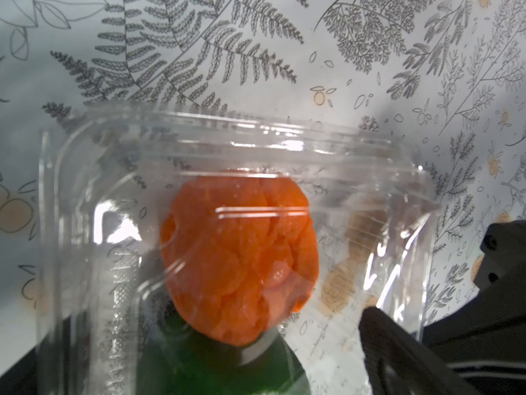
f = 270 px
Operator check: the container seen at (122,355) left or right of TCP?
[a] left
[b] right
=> [a] left
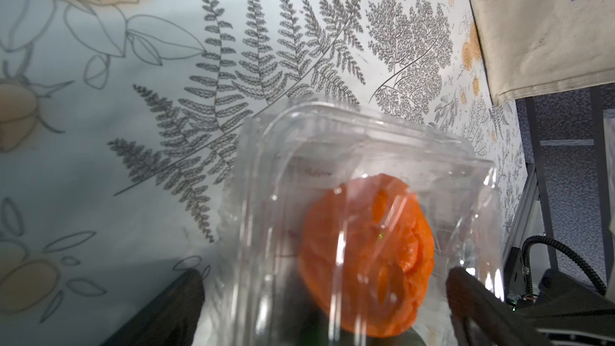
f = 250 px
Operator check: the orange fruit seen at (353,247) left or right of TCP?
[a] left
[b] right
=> [b] right
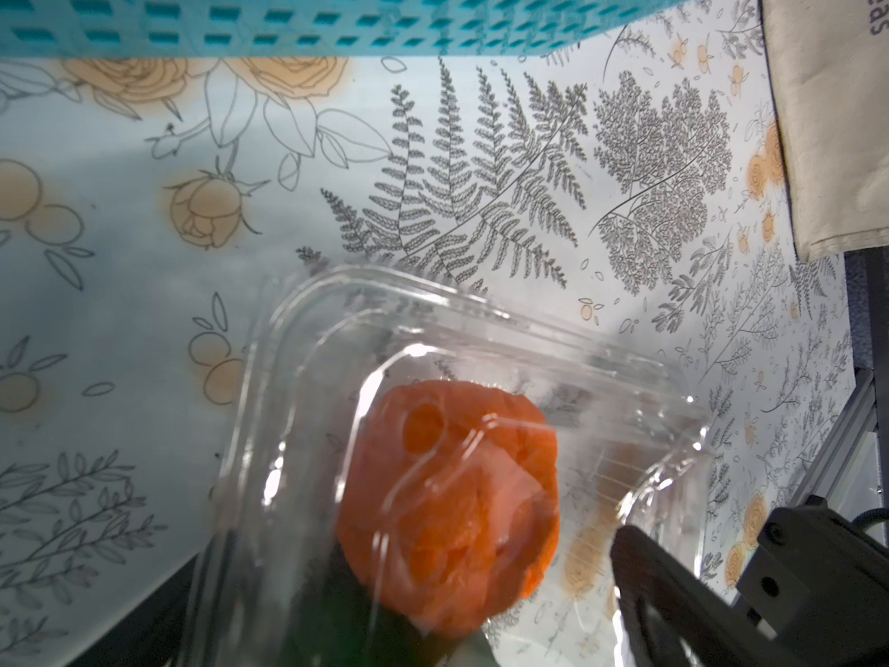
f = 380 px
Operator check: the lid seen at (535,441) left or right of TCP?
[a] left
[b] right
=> [b] right
